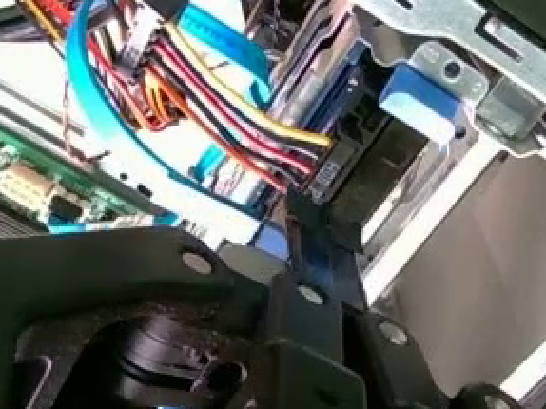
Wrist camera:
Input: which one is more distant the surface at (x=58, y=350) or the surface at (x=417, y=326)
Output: surface at (x=417, y=326)
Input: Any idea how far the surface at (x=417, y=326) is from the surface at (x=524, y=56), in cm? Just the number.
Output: 17.7
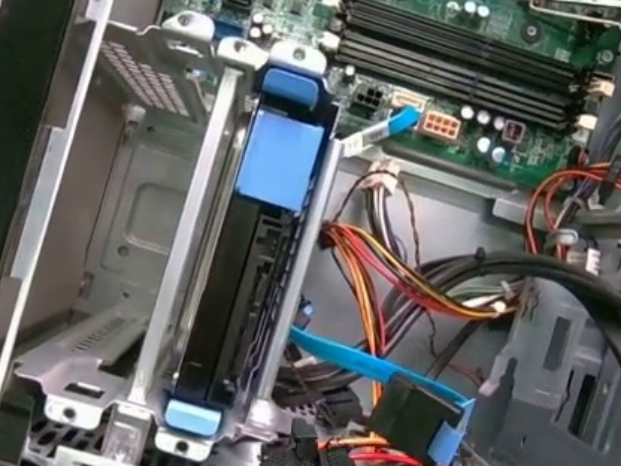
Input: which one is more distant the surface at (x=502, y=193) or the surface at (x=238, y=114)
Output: surface at (x=502, y=193)
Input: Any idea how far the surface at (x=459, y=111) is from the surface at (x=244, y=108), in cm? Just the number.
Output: 17.0
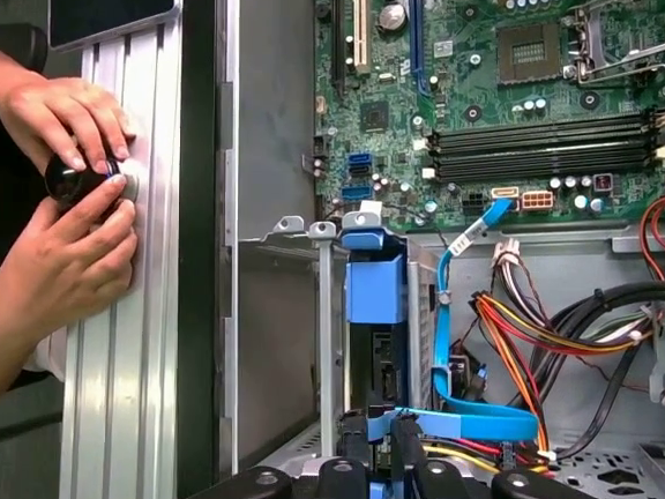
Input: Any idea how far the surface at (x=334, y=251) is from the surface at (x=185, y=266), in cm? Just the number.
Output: 6.9
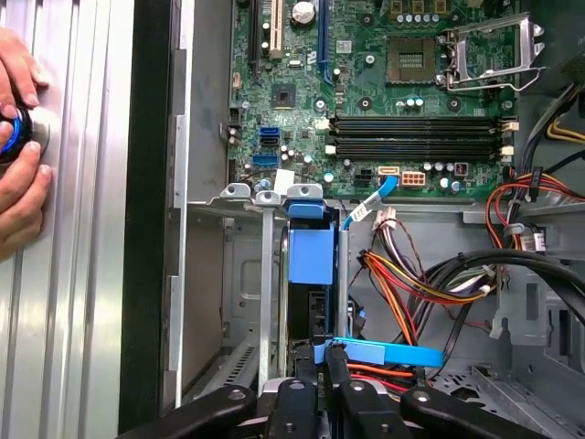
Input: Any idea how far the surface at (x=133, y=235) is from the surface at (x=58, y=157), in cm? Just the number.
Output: 26.2
